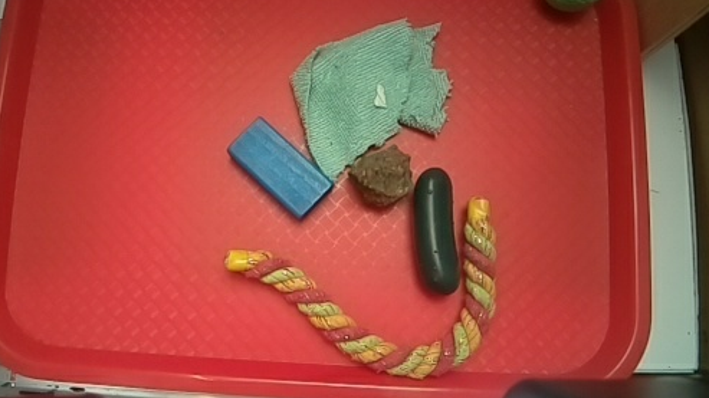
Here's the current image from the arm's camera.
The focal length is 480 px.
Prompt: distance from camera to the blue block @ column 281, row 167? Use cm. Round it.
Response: roughly 28 centimeters

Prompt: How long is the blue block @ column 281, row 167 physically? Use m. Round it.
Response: roughly 0.06 meters

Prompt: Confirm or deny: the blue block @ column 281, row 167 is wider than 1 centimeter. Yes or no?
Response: yes

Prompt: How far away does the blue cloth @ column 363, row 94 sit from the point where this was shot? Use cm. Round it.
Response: roughly 29 centimeters

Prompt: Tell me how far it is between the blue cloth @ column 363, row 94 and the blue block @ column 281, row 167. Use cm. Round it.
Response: roughly 7 centimeters

